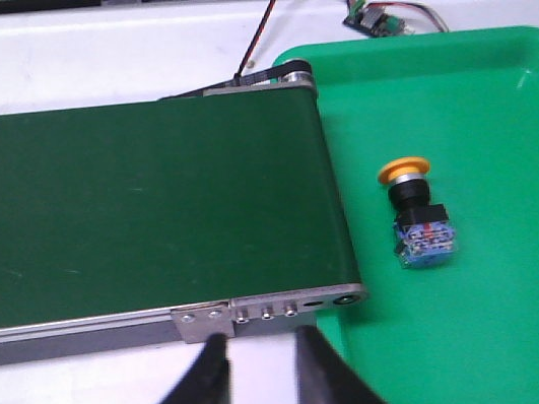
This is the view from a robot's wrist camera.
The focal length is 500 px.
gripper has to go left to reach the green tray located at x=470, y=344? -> nope
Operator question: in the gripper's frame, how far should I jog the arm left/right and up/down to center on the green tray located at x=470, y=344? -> 13.7 cm right, then 11.7 cm down
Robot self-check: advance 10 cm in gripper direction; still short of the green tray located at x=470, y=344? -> yep
